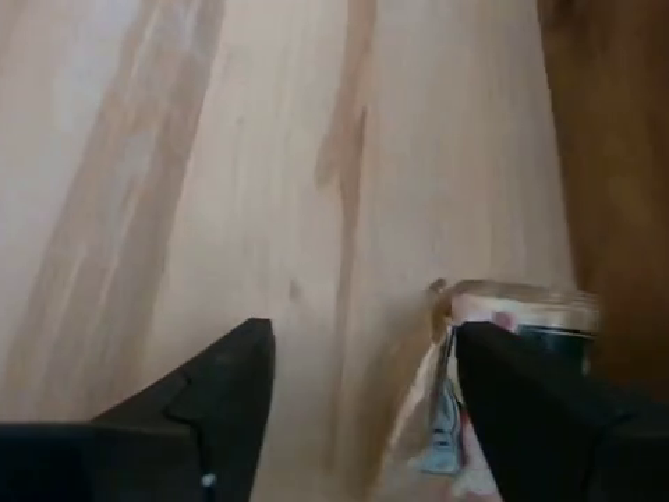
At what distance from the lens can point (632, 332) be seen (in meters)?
0.125

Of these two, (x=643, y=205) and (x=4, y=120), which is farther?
(x=643, y=205)

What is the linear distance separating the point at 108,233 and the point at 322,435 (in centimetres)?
6.4

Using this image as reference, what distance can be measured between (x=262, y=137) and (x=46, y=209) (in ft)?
0.165

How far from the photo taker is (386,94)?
0.130 metres

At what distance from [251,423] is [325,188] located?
59mm

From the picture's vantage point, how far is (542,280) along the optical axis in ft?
0.448

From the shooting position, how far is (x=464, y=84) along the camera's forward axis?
0.470ft

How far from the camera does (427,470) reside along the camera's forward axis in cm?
10.0

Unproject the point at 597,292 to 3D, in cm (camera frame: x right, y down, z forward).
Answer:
(7.8, 1.2, 13.5)

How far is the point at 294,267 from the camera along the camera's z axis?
0.107 m

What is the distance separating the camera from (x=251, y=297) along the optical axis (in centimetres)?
10.1

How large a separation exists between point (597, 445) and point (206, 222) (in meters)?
0.082

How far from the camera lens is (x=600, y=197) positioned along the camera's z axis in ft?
0.460

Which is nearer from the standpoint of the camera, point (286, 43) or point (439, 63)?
point (286, 43)

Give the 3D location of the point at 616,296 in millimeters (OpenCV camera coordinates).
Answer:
(81, 13, 130)

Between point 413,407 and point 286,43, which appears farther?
point 286,43
